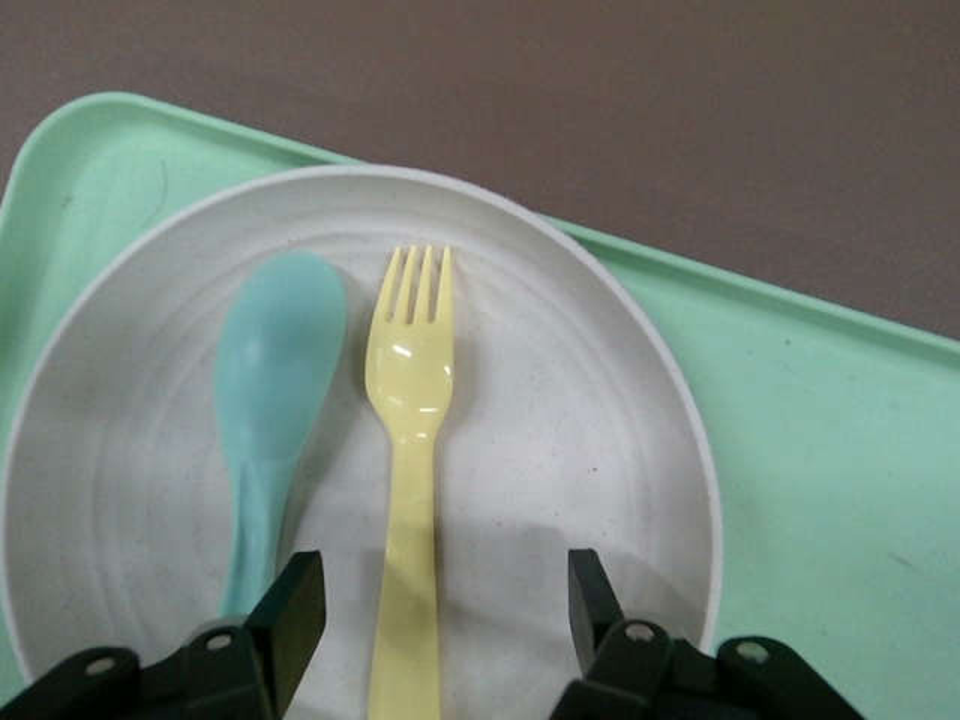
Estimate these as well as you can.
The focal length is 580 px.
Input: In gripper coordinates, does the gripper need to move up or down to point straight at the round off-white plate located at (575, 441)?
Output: Up
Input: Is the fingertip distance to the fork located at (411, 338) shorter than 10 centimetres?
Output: Yes
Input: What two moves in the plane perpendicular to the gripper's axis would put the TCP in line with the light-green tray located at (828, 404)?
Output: 11.2 centimetres to the right, 4.6 centimetres up
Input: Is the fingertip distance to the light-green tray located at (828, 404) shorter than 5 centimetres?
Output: No
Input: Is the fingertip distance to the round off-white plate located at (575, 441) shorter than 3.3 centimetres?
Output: No
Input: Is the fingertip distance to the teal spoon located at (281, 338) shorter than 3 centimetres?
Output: No
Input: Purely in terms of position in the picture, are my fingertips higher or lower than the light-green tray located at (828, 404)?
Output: Lower
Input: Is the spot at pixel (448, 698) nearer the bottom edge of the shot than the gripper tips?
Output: Yes
